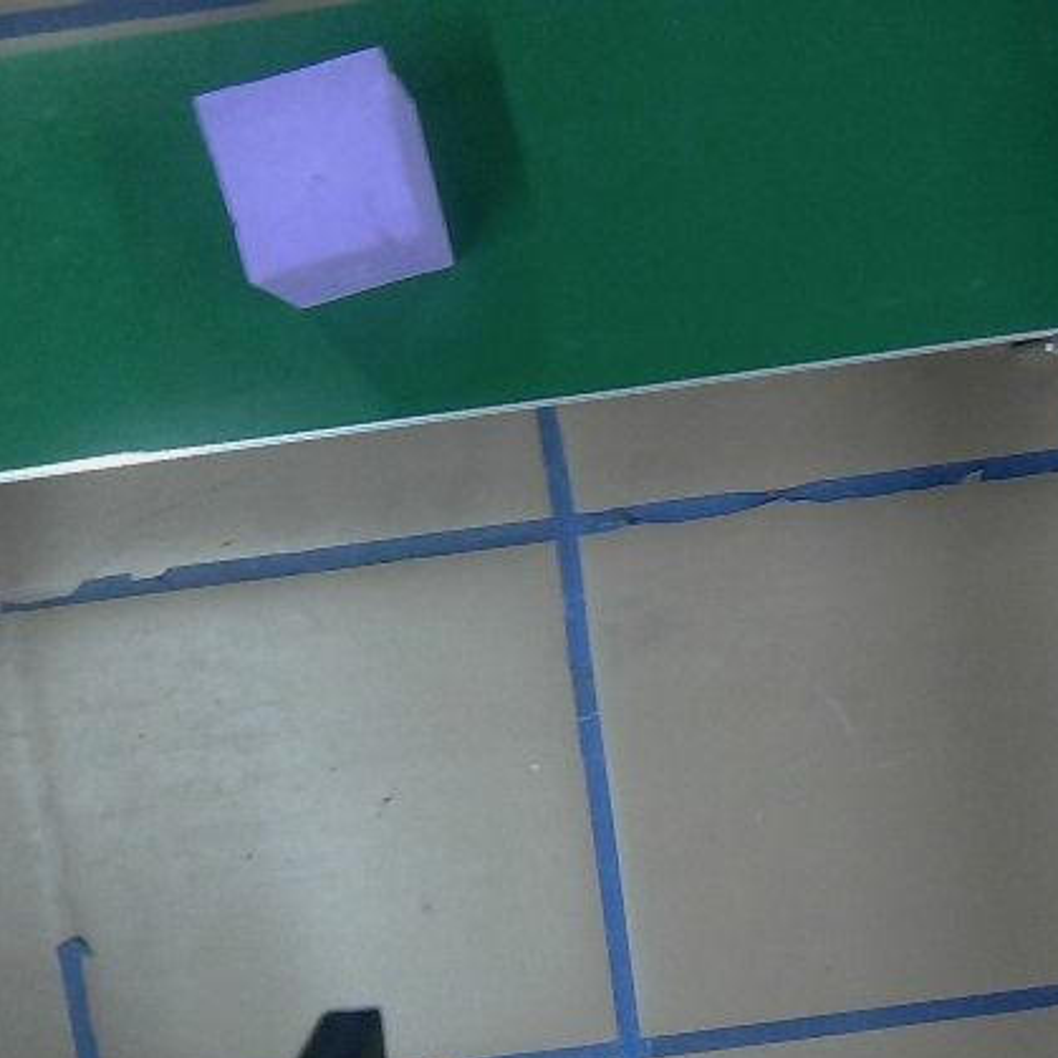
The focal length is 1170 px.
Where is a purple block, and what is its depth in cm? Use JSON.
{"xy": [316, 150], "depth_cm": 39.3}
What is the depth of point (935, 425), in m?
0.508
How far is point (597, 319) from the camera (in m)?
0.424
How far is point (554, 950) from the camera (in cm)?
53.0
